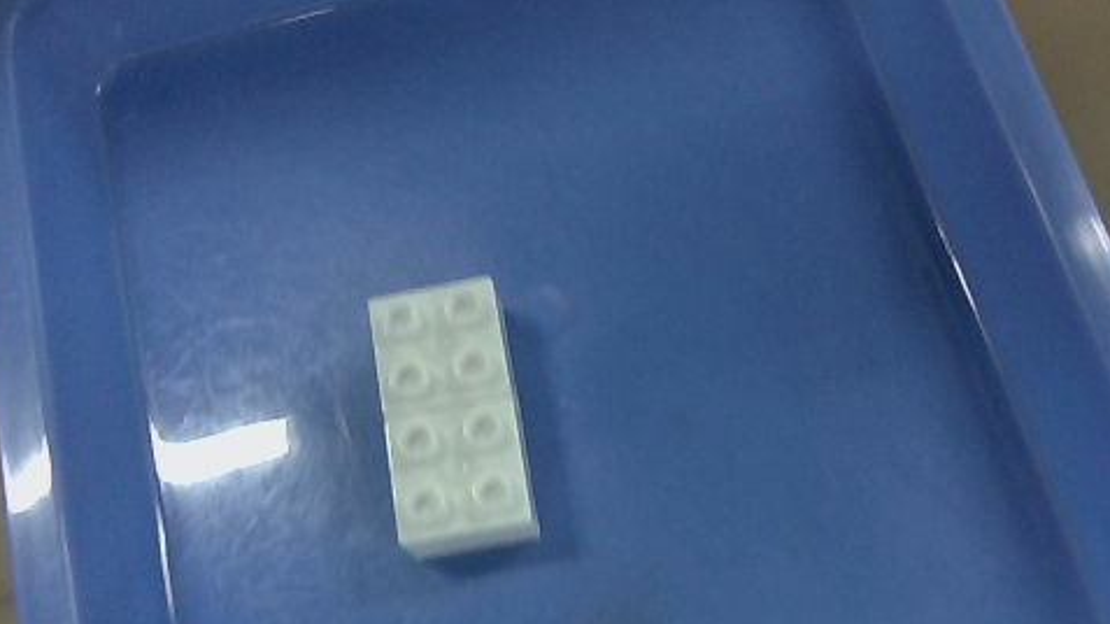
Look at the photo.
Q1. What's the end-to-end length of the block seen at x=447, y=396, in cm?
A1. ~6.7 cm

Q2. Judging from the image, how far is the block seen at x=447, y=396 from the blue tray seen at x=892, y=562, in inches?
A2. ~4.5 in

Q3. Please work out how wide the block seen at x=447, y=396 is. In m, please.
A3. ~0.033 m

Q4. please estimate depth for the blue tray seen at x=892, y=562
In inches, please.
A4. ~10.3 in

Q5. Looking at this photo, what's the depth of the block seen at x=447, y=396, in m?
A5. ~0.262 m

